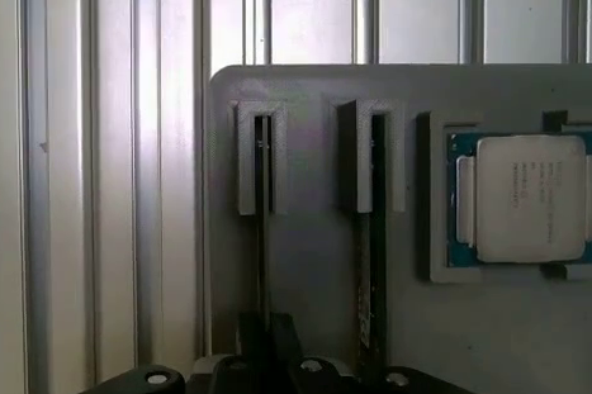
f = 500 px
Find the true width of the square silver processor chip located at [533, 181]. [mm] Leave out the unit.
39
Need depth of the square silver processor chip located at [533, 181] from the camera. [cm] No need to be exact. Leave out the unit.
16
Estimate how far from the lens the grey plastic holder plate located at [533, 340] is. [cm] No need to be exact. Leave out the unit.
18
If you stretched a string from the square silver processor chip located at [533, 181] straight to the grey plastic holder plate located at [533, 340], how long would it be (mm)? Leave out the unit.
60
